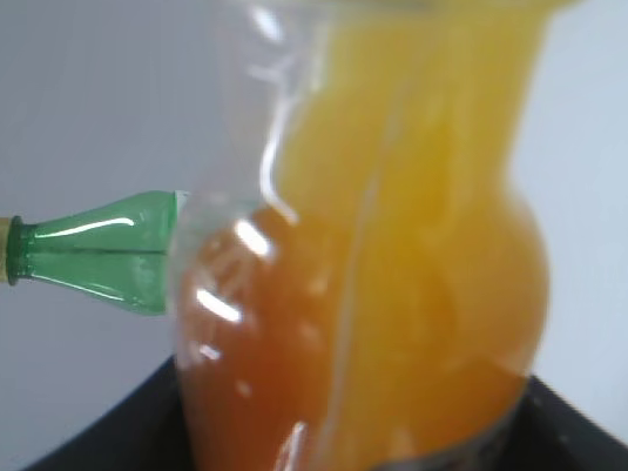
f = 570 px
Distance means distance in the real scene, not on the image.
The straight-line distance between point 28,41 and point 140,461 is 14.0 inches.
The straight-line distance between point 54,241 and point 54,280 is 0.7 inches.
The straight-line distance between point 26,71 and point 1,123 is 1.4 inches.
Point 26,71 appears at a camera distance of 14.4 inches.
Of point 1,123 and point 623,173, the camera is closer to point 623,173.
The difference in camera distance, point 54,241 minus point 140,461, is 7.2 inches.
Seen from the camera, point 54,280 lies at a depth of 10.5 inches.
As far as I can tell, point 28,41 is 14.3 inches from the camera.
